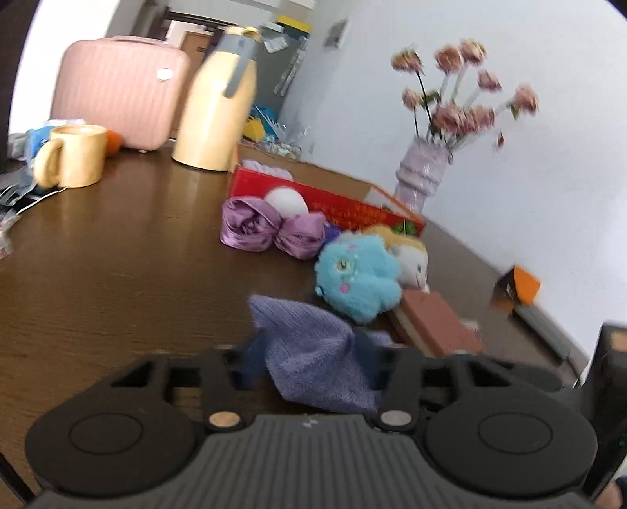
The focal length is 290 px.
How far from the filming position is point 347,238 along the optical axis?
1.095ft

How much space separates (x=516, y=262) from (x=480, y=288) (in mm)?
302

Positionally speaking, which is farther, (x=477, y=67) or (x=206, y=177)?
(x=477, y=67)

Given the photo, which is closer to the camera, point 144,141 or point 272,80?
point 144,141

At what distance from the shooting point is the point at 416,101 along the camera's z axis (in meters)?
0.71

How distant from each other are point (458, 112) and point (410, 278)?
0.51m

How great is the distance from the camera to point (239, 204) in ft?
1.02

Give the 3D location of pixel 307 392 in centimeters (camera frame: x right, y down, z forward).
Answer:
(-0.2, 6.8, 14.1)

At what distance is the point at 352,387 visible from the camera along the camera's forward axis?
0.14m

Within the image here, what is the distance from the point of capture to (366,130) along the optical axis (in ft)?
4.85

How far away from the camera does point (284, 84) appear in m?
2.78

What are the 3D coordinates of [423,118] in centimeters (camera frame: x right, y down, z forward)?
(48.7, -62.3, 110.7)

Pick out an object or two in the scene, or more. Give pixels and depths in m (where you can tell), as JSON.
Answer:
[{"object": "yellow mug", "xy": [75, 157], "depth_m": 0.276}, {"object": "pink case", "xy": [118, 90], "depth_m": 0.415}, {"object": "brown table", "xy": [118, 255], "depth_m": 0.231}, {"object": "yellow jug", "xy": [216, 114], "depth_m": 0.494}, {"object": "purple woven cloth", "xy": [314, 345]}]

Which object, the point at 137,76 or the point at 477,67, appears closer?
the point at 137,76

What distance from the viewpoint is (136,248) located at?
0.828 feet

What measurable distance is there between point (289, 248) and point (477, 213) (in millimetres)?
762

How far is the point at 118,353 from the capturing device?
0.494ft

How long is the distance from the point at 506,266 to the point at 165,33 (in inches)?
198.30
